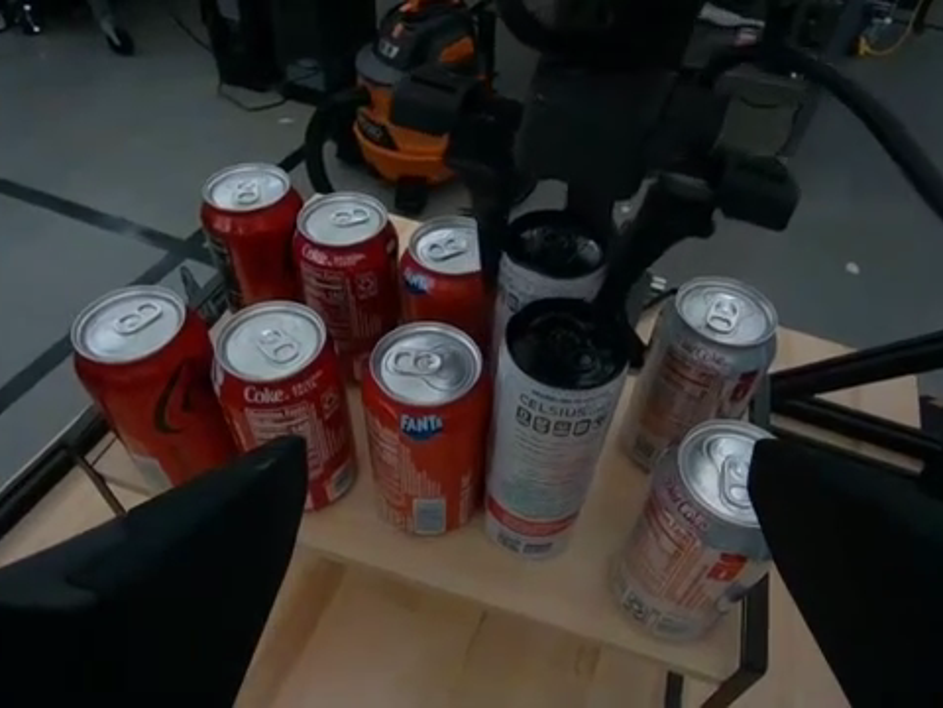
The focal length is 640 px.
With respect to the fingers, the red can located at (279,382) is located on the left.
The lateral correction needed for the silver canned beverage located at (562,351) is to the right.
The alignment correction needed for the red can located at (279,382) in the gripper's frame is 4.1 inches left and 2.3 inches down.
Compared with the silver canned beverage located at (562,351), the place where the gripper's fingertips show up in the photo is lower.
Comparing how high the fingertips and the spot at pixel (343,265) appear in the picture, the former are lower.
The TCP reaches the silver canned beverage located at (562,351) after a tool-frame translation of 1.0 inches right, 1.4 inches down and 6.4 inches forward.
